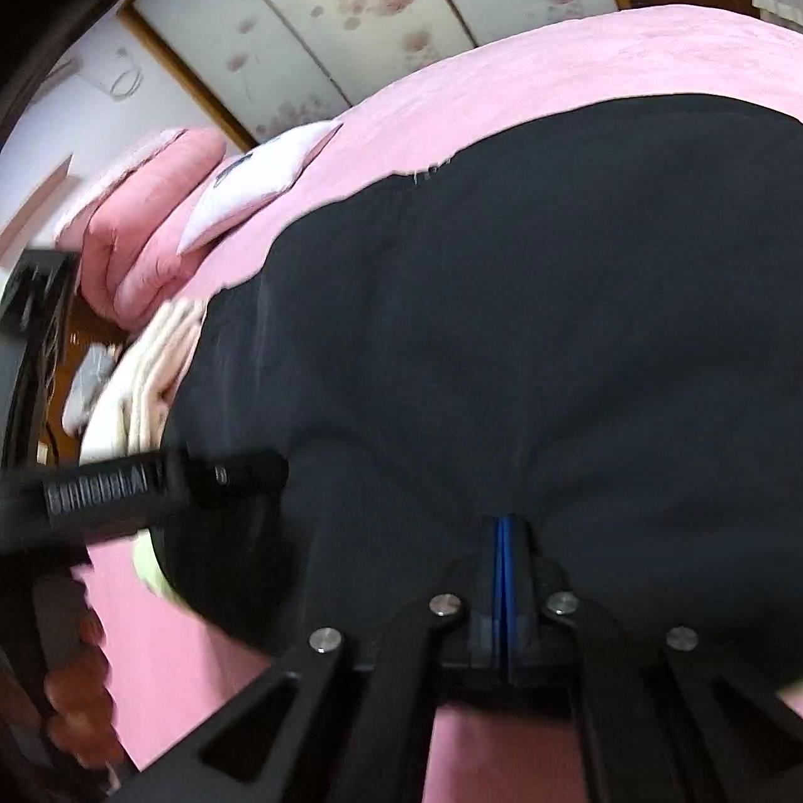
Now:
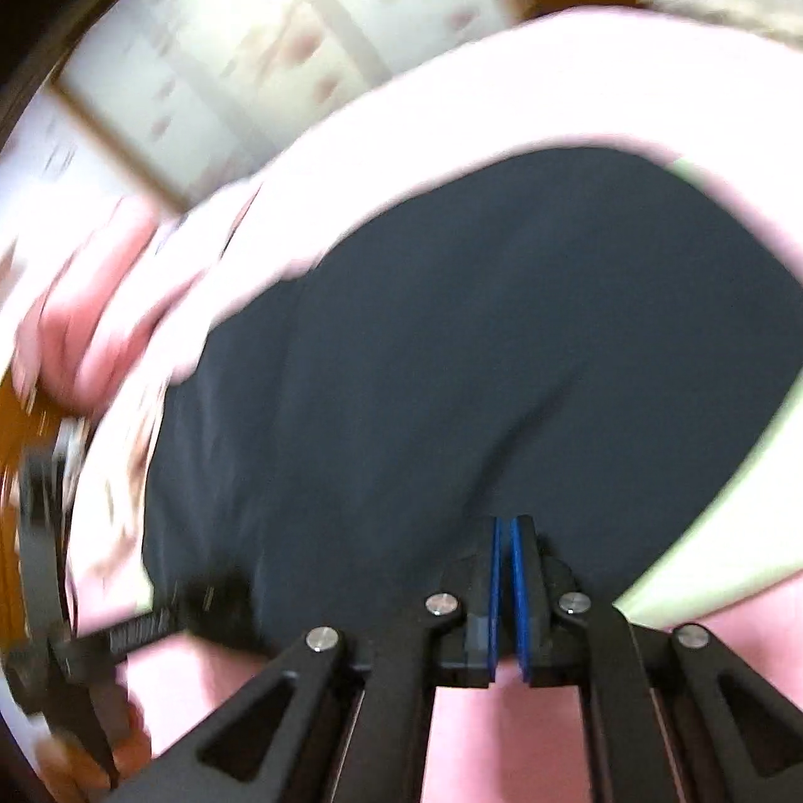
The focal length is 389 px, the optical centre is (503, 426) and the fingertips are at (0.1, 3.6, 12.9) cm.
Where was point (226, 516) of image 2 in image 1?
[265, 446]
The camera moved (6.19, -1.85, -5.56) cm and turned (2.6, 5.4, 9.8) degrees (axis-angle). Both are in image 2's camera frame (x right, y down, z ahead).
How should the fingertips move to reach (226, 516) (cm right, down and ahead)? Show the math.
In image 1: (265, 446)
Lens distortion: too large to triangulate
Depth ≈ 19.2 cm
Right of the camera ≈ -17.3 cm
Down from the camera ≈ 5.6 cm
From the fingertips = (right, down, depth) − fingertips = (-17.3, 5.6, 19.2) − (0.1, 3.6, 12.9) = (-17.4, 2.0, 6.3) cm
Is that point where the fingertips would close? no
